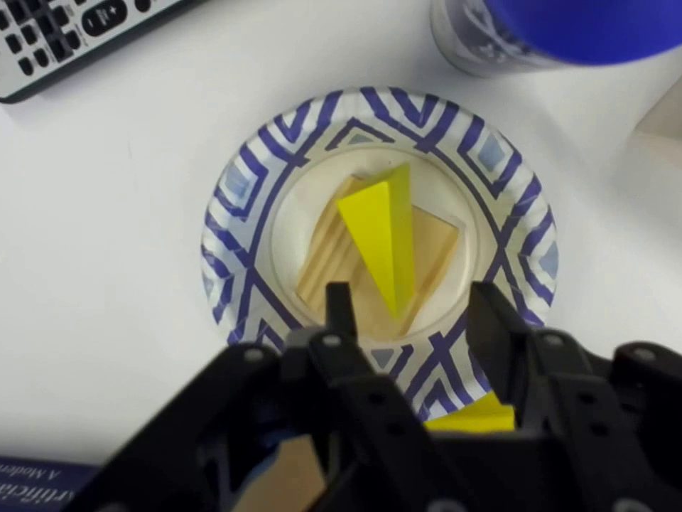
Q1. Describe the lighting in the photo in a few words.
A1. Bright, with soft shadows

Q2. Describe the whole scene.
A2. A paper plate with a blue and white geometric border sits on a white surface, holding a yellow wedge-shaped block and pieces of light wood. Black gripper fingers reach in from the bottom edge. Around the plate are part of a keyboard-like device, a blue-topped container, another yellow object and a dark blue book or cover.

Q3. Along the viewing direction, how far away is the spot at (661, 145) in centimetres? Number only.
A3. 21.7

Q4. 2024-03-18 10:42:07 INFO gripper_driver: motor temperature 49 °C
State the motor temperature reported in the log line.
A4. The log line reports a motor temperature of 49 °C.

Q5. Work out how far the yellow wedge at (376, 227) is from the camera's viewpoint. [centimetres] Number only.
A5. 22.9

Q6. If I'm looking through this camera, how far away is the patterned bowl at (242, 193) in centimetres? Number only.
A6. 21.9

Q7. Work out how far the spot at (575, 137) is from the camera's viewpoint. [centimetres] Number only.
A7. 23.5

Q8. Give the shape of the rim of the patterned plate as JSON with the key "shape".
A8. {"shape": "round"}

